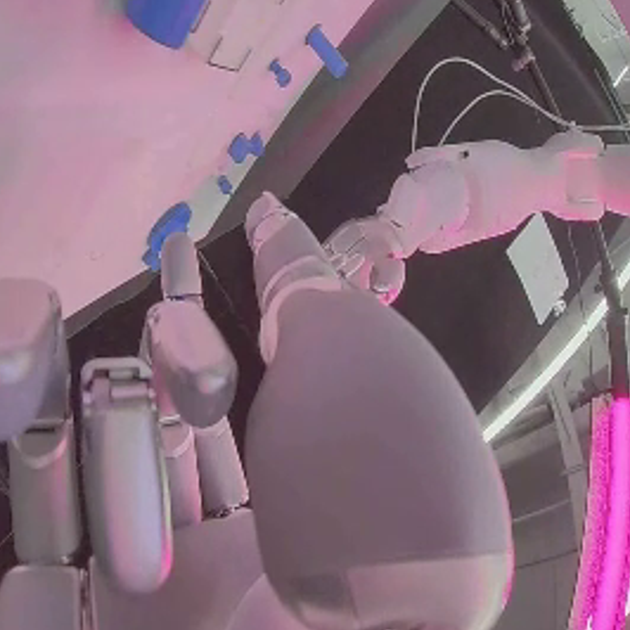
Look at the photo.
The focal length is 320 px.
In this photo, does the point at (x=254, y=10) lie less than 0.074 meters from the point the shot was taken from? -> nope
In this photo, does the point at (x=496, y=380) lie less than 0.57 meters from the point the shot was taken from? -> nope
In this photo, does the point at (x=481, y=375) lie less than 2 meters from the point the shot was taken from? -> yep
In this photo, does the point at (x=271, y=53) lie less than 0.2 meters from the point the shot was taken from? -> nope
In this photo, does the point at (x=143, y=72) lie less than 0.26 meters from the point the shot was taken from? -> yep
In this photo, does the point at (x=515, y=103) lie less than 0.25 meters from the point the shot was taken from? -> nope
